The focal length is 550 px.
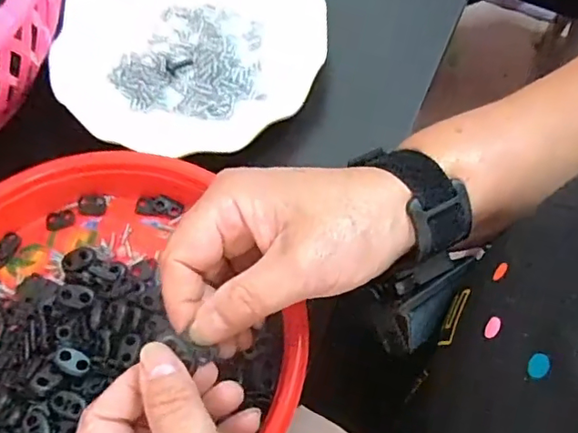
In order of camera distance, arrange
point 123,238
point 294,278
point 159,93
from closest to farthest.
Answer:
point 294,278 → point 123,238 → point 159,93

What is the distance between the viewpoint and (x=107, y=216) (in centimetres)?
37.6

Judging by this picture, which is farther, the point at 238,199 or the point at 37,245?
the point at 37,245

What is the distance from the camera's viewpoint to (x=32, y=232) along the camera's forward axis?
1.244 ft

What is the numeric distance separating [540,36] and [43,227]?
128.2cm

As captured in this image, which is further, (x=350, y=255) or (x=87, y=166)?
(x=87, y=166)

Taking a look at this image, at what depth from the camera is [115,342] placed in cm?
31.7

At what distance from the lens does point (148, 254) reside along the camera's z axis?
36.1 centimetres

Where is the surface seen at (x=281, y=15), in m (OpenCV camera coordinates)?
(-0.003, -0.140, 0.429)

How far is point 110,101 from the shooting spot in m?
0.410

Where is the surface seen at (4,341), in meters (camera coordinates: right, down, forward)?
(-0.172, 0.078, 0.340)

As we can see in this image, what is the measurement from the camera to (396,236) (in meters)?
0.251

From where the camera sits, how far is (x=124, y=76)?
1.378 feet

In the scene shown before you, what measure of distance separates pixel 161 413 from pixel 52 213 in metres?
0.217

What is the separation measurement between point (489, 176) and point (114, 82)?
0.275m

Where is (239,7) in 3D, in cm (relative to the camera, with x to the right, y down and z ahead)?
(-3.4, -14.9, 44.4)

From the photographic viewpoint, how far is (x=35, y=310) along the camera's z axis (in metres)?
0.337

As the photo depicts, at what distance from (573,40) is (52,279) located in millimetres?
1285

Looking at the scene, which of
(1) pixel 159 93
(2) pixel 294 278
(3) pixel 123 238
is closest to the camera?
(2) pixel 294 278

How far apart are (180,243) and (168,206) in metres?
0.135

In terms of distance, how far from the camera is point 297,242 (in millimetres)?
230

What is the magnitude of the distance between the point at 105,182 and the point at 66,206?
0.032 m

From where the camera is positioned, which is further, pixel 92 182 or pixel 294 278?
pixel 92 182
